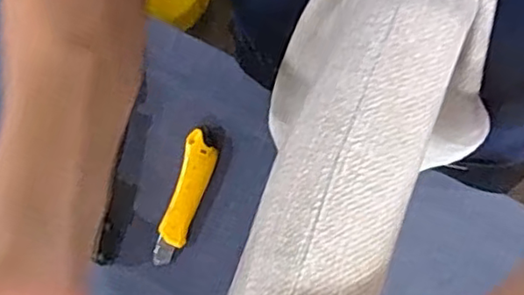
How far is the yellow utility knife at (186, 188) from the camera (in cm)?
69.1
